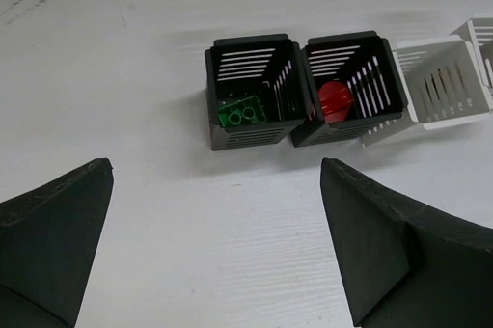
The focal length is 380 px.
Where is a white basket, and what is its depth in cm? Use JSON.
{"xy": [448, 95], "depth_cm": 39.4}
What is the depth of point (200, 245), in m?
0.388
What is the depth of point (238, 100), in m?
0.432
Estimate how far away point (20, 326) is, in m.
0.085
